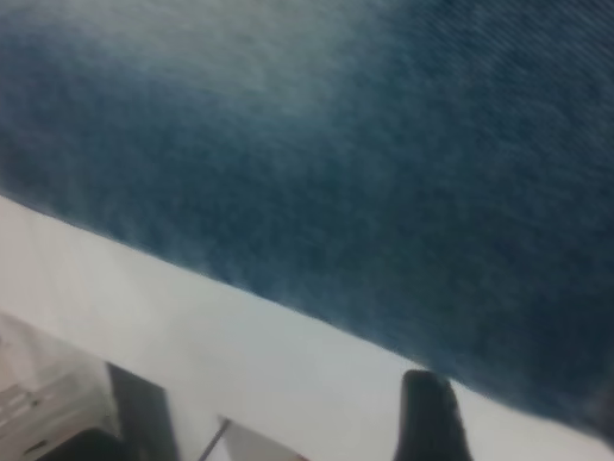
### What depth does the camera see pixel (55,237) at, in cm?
around 27.7 cm

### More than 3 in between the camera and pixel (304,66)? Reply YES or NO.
YES

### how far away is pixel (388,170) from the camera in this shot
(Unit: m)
around 0.140 m

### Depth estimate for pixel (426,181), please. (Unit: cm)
around 13.5 cm

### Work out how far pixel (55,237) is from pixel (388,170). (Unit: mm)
around 177 mm

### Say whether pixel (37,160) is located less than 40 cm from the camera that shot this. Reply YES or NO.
YES

